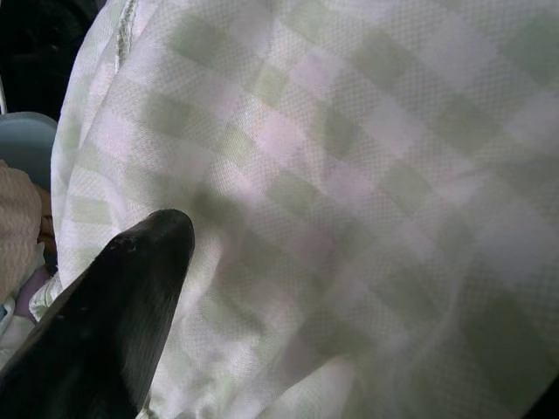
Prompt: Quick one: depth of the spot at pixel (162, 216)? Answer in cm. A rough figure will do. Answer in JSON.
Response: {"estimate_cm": 9}

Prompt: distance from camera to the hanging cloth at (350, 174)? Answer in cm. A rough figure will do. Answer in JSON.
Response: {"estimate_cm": 9}

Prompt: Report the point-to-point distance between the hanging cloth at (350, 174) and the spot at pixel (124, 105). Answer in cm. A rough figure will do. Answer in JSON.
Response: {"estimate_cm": 6}

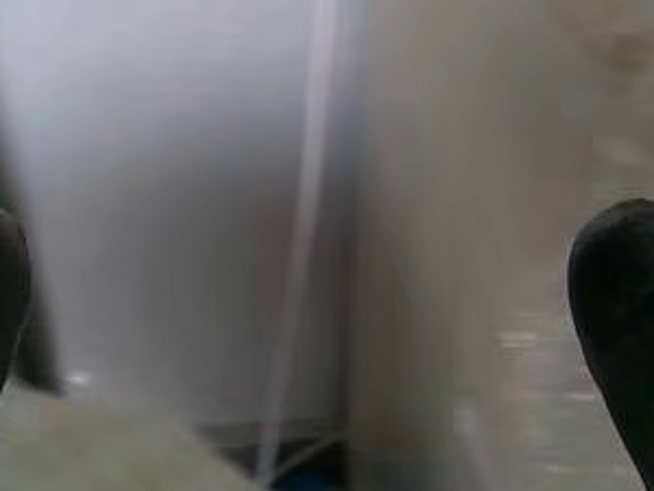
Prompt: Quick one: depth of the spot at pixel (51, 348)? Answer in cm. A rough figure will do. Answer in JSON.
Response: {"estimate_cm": 90}

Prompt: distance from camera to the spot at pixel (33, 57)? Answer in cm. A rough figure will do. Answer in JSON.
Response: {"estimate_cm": 71}

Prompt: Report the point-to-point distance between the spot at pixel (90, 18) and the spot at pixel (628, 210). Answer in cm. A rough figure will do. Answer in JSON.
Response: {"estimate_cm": 66}

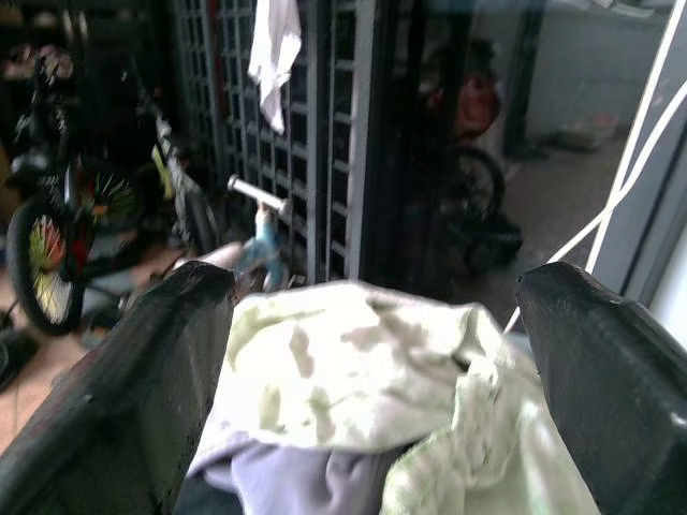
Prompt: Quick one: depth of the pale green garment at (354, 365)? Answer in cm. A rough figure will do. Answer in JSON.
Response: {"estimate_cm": 34}

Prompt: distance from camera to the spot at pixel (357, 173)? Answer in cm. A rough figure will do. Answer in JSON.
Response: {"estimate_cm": 117}

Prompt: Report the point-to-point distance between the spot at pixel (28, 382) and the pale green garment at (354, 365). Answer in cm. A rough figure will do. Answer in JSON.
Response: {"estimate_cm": 123}

